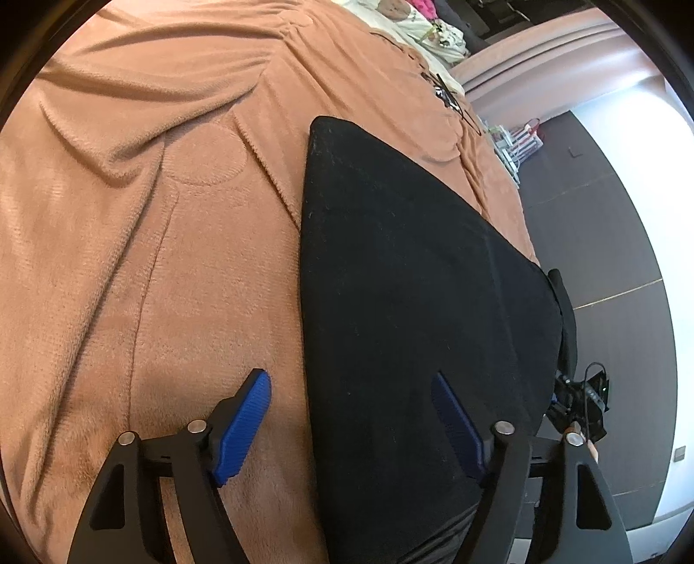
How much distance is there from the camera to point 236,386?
0.327ft

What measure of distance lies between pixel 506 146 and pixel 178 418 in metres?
1.714

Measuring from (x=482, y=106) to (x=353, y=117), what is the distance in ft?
5.049

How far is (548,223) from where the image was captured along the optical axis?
117.9 cm

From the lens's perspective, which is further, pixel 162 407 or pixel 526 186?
pixel 526 186

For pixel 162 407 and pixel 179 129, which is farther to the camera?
pixel 179 129

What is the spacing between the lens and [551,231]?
1.158m

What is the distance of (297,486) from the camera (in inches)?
3.97

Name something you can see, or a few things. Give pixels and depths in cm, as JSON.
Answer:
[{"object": "tan fleece blanket", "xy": [143, 243], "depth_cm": 8.6}]

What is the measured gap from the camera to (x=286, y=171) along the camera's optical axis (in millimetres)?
144

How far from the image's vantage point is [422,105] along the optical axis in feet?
1.151

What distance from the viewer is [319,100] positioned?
0.193m

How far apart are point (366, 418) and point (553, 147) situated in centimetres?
195.5

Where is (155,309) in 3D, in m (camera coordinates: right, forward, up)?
(-0.076, 0.085, -0.004)

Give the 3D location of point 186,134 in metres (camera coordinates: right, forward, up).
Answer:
(-0.090, 0.107, 0.092)

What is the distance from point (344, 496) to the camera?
103 mm

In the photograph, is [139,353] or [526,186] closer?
[139,353]

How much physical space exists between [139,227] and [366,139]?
0.168m
